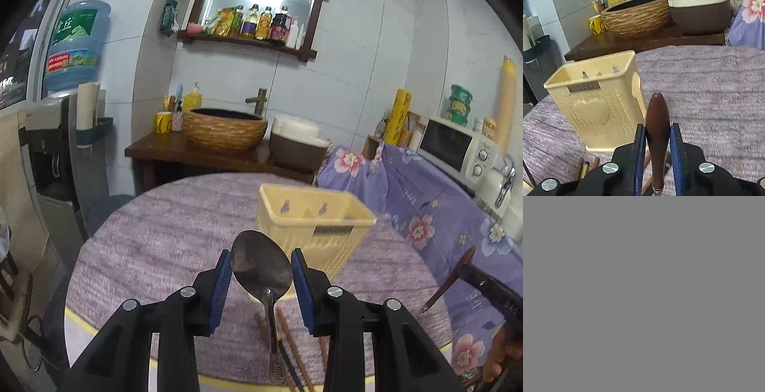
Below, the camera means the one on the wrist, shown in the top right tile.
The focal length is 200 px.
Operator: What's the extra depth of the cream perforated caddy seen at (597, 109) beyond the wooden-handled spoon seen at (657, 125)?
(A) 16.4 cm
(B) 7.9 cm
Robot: (A) 16.4 cm
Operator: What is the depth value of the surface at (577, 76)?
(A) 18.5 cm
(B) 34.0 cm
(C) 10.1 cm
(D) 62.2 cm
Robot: (B) 34.0 cm
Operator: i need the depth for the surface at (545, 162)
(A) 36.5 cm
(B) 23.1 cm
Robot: (A) 36.5 cm
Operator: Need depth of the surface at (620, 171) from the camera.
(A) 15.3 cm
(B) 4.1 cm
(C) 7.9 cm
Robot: (C) 7.9 cm
